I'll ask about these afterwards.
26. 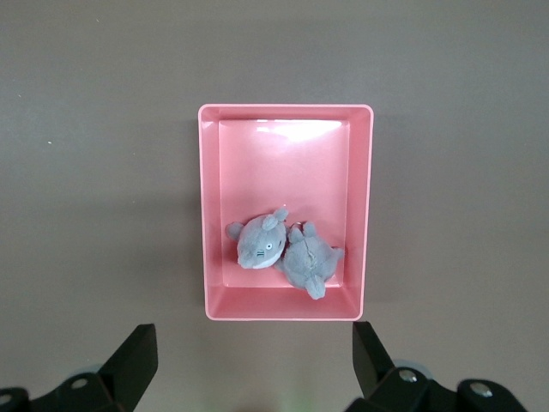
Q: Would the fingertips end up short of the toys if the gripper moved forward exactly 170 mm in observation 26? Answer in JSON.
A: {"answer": true}
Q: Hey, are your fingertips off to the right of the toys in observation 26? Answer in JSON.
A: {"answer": false}
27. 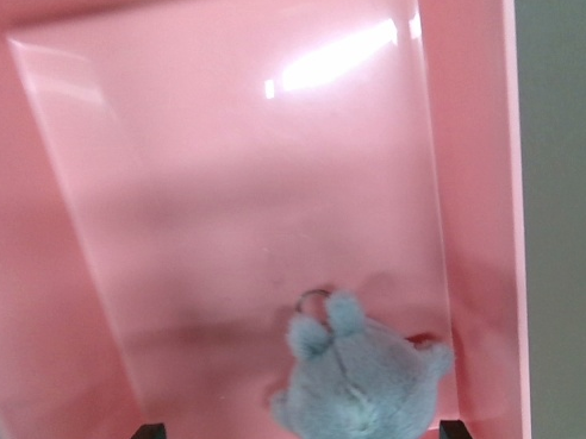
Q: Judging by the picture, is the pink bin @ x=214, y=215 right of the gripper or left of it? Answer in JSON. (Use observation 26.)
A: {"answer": "left"}
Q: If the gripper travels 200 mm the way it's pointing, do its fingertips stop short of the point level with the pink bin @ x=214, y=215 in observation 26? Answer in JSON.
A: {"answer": true}
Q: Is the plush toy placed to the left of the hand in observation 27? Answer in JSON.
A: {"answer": false}
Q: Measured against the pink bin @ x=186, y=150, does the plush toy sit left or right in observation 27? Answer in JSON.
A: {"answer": "right"}
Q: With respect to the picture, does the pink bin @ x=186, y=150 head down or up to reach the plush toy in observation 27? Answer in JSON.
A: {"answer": "down"}
